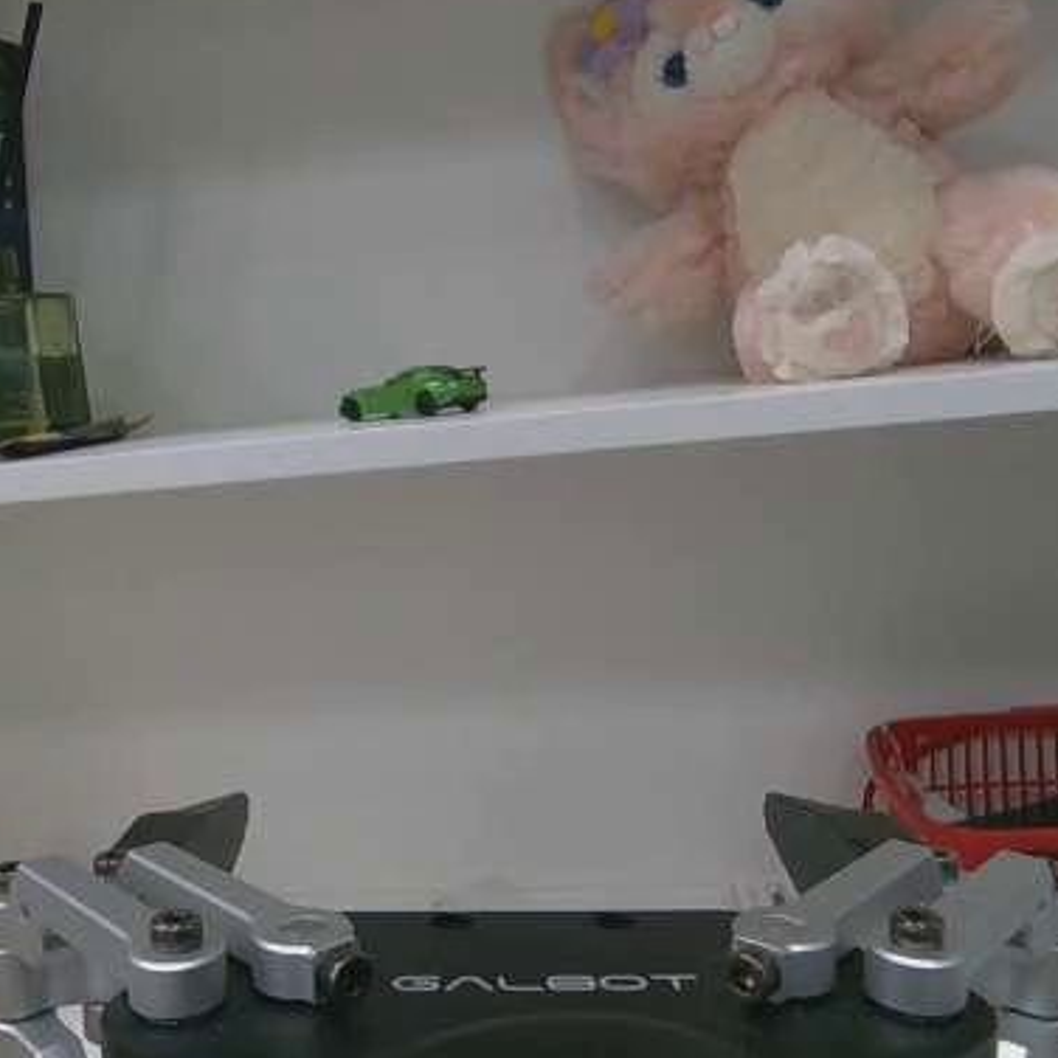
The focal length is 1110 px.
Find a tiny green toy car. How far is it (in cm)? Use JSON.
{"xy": [426, 392], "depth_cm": 53.9}
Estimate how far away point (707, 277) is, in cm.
60.2
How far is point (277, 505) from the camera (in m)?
0.749
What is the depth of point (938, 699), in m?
0.709
